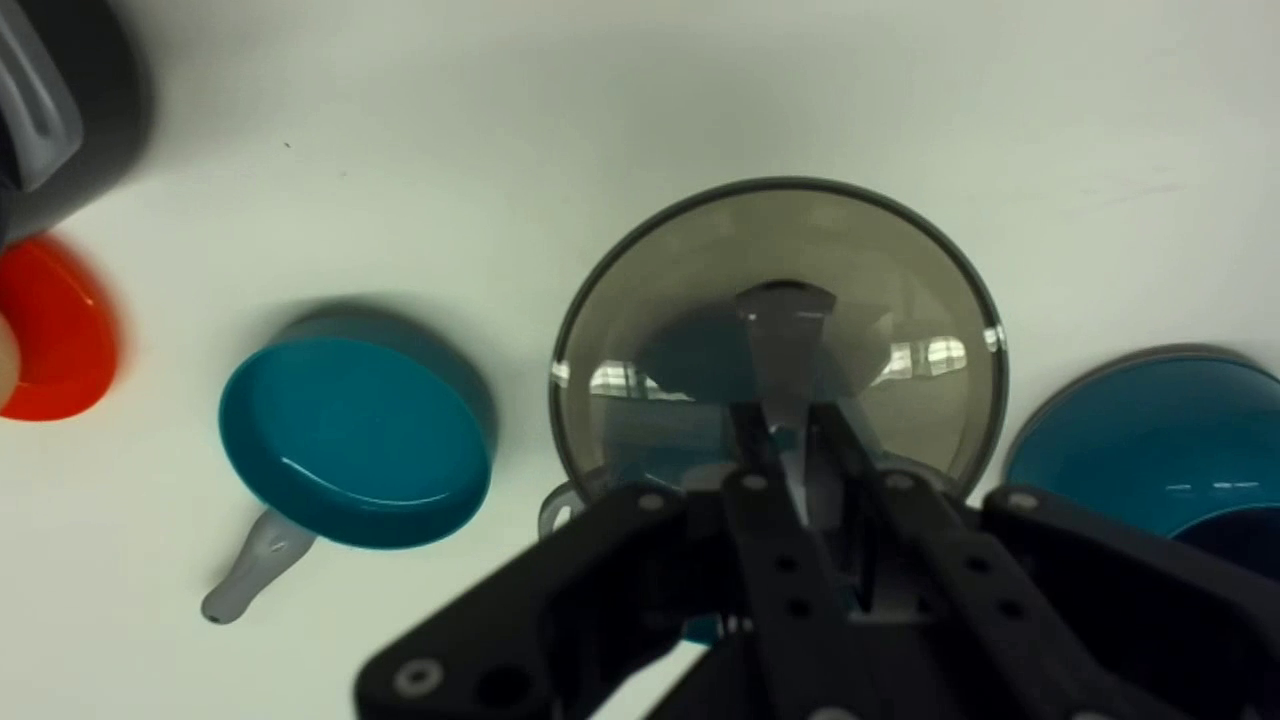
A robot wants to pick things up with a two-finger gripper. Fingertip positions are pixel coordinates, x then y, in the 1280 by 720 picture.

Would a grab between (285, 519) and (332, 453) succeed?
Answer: Yes

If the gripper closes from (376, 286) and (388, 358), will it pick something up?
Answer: Yes

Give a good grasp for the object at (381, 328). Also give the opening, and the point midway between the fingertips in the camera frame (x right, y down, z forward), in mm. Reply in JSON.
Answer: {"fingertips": [[219, 355], [297, 391]], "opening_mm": 34, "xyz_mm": [-166, 4, 316]}

